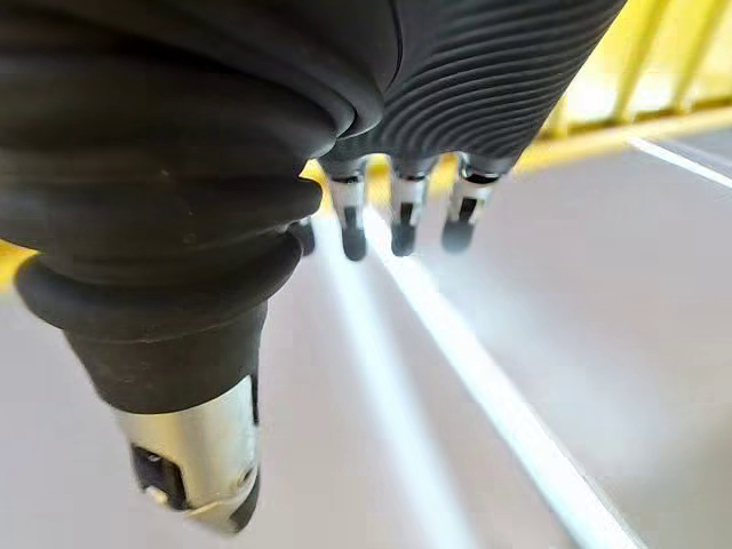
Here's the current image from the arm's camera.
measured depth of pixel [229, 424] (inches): 3
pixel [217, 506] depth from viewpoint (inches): 4
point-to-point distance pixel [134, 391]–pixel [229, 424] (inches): 1
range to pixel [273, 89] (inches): 2
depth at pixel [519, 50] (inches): 3
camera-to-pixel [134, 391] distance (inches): 3
